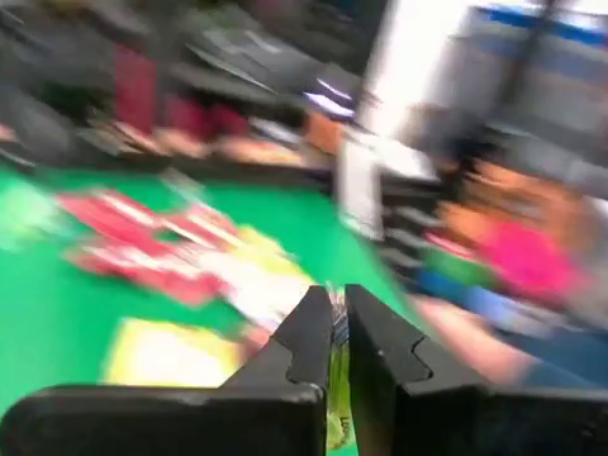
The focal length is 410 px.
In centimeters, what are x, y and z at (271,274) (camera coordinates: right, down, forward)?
(-3.1, 4.4, 38.9)

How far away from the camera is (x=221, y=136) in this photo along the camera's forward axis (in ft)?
1.919

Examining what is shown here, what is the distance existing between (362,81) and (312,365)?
1.798 ft

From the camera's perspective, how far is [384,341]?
0.072 meters

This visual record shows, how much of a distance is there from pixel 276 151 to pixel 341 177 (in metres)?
0.124

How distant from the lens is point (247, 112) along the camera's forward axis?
0.560 m

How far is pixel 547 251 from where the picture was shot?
0.913 metres

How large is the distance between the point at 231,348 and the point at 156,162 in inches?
12.93

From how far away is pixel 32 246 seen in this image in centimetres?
37.5

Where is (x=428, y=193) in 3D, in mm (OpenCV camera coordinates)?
(216, -60, 726)

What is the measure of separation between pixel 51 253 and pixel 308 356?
0.389 meters

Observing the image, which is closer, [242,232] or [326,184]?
[242,232]

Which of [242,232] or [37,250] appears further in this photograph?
[242,232]

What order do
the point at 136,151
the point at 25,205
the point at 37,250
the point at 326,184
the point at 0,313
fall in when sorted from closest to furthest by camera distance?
1. the point at 0,313
2. the point at 37,250
3. the point at 25,205
4. the point at 136,151
5. the point at 326,184

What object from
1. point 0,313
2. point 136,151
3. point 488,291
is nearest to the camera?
point 0,313

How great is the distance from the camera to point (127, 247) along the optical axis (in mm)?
395

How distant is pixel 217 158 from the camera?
0.588m

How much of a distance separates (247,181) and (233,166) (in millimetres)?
30

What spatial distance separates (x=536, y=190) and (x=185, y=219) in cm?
101.1

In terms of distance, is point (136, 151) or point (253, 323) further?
point (136, 151)

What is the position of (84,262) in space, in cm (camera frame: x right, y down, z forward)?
(-20.5, 3.2, 37.0)

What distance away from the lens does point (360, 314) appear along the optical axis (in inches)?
3.33

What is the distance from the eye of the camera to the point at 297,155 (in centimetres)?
66.6
